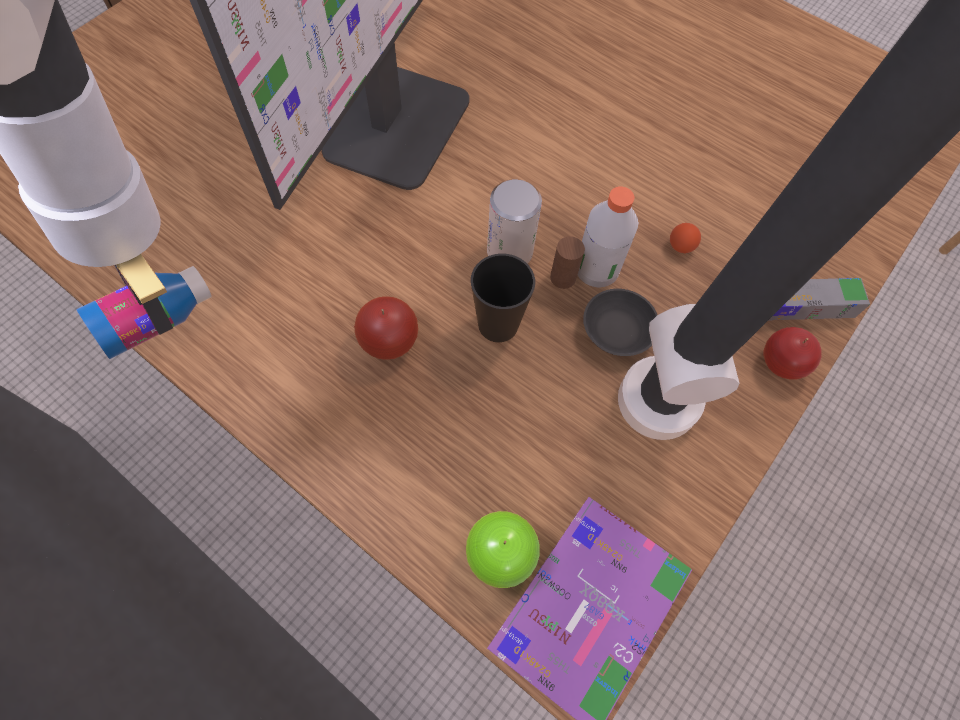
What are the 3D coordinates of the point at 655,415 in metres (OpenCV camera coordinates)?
(0.216, 0.068, 0.812)

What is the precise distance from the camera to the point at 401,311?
82.4cm

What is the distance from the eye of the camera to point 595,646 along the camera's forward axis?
0.714m

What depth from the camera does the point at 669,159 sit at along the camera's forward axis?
102.9 centimetres

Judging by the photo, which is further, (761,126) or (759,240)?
(761,126)

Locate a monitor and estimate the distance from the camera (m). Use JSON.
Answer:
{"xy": [317, 79], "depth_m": 0.758}

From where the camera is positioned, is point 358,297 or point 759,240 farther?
point 358,297

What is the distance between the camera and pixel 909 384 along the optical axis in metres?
1.847

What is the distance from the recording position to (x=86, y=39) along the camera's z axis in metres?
1.106

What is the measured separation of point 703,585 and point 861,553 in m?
0.416

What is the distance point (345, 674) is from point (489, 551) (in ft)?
3.294

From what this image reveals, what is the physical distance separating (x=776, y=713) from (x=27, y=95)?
173.9cm

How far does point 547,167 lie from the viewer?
3.334 ft

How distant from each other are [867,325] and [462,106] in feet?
4.853

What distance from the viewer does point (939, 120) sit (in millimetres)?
377

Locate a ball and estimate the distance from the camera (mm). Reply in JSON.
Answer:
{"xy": [685, 238], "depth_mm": 921}

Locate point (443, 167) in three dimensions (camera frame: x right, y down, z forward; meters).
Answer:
(-0.056, -0.295, 1.011)

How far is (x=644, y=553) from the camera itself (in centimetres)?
75.7

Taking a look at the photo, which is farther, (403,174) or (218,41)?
(403,174)
